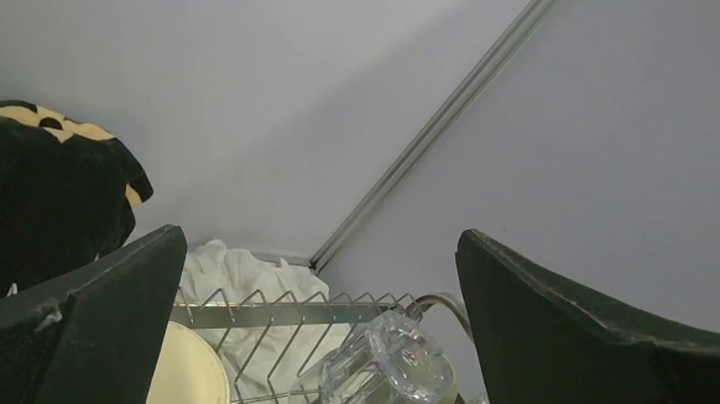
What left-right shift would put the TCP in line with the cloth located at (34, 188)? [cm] 28.2 centimeters left
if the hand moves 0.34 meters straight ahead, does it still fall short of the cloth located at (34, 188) no
